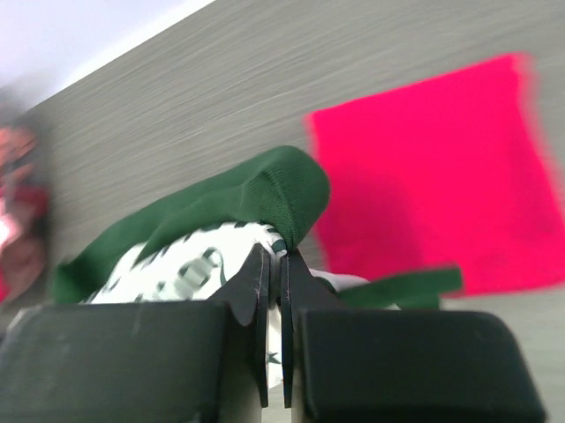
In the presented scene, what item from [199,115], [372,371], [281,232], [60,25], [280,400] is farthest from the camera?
[60,25]

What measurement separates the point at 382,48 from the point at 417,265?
0.245m

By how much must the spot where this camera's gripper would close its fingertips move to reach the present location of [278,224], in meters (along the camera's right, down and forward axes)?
(0.001, -0.013, -0.018)

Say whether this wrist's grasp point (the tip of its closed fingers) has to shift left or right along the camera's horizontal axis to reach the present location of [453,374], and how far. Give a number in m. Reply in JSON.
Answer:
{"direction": "right", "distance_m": 0.018}

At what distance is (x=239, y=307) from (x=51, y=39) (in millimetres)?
695

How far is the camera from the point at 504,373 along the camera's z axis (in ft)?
0.101

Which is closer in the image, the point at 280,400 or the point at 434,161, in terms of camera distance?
the point at 434,161

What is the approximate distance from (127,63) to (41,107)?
25.8cm

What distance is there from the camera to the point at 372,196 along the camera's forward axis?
36.2cm

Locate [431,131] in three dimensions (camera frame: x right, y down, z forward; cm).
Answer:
(14.6, -7.9, 34.1)

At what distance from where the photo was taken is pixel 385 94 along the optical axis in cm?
36.4

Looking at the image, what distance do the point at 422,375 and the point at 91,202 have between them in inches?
25.82

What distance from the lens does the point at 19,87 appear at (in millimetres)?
678

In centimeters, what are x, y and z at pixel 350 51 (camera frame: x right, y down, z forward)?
(7.9, -19.0, 40.9)

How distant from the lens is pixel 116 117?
59.2 centimetres

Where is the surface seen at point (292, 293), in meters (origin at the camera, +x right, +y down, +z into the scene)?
(0.002, 0.020, 0.086)

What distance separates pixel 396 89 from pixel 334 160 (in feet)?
0.321

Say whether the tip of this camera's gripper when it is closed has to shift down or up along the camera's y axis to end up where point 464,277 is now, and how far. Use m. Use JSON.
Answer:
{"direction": "down", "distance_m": 0.043}

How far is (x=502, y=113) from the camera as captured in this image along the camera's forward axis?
31.7 cm

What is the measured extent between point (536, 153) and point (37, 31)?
2.347 feet

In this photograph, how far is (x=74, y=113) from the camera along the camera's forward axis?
65.1 cm

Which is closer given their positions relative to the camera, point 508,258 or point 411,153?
point 508,258

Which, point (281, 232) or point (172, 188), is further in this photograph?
point (172, 188)

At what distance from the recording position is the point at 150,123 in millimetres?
549

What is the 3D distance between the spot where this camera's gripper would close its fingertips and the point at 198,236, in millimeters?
39

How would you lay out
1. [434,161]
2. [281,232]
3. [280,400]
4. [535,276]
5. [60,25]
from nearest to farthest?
[281,232] < [535,276] < [434,161] < [280,400] < [60,25]

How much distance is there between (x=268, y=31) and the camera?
1.538 ft
